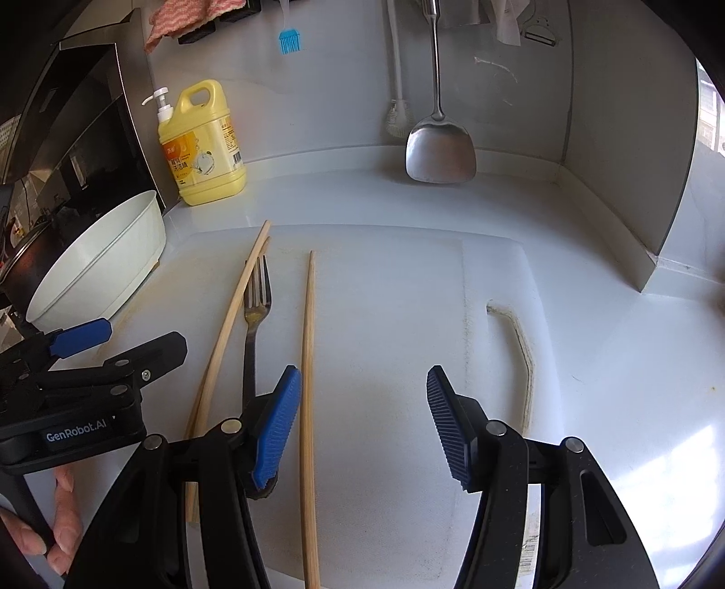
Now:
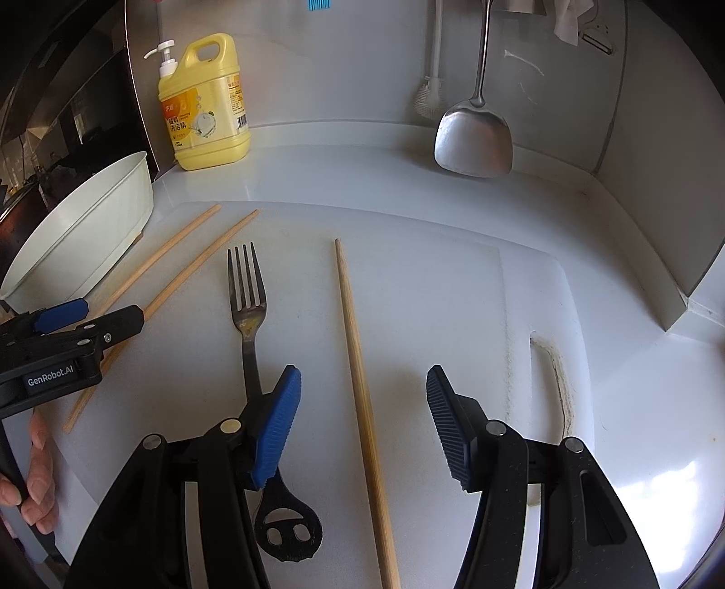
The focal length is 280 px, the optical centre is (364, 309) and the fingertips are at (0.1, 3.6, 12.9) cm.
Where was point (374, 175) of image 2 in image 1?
[356, 195]
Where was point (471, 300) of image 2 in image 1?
[434, 282]
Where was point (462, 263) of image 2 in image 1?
[428, 256]
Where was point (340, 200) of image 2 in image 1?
[328, 219]
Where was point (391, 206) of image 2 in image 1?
[370, 219]
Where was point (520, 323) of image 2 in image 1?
[478, 294]
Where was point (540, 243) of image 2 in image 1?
[507, 232]
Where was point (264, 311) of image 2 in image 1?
[269, 308]
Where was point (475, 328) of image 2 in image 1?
[438, 302]
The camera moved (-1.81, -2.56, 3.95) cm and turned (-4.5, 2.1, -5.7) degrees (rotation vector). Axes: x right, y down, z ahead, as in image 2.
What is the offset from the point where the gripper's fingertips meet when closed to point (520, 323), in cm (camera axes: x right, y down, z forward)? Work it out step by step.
Match in image 1: (478, 294)
Lens distortion: too large to triangulate
Estimated depth ~ 15.0 cm
Right of the camera ~ 9.4 cm
Down from the camera ~ 0.8 cm
Offset = (right, down, depth) - fingertips = (9.4, 0.8, 15.0) - (0.1, 3.6, 12.9) = (9.3, -2.8, 2.1) cm
Between the fingers? no
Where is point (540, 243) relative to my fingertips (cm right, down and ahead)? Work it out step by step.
Match in image 1: (507, 232)
Lens distortion: too large to triangulate
Estimated depth ~ 21.6 cm
Right of the camera ~ 16.3 cm
Down from the camera ~ -6.2 cm
Offset = (right, down, depth) - fingertips = (16.3, -6.2, 21.6) - (0.1, 3.6, 12.9) = (16.2, -9.8, 8.7) cm
Between the fingers? no
